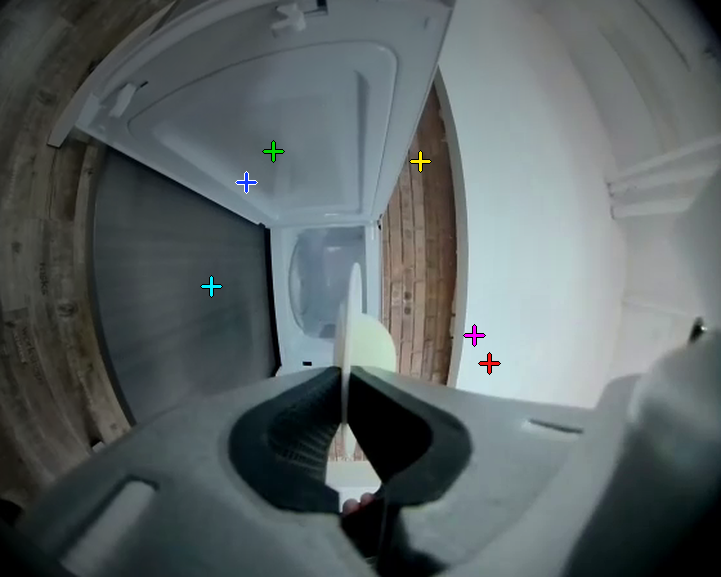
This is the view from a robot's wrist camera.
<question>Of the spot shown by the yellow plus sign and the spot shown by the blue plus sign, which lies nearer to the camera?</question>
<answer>The spot shown by the blue plus sign.</answer>
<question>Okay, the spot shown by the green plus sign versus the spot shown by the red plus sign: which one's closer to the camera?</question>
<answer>The spot shown by the green plus sign.</answer>
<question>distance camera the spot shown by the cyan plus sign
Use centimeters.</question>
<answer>22.7 centimeters.</answer>
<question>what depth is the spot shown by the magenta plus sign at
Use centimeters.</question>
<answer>84.4 centimeters.</answer>
